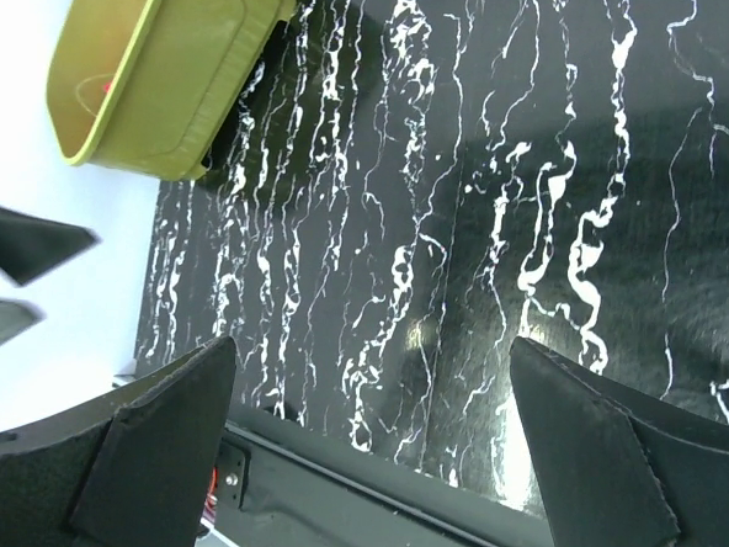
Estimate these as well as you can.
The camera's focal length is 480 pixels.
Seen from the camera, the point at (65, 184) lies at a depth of 76.5 cm.
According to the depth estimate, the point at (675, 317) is 31.2 cm from the camera.
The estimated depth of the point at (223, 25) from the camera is 59.4 cm.
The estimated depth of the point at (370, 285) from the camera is 49.1 cm.
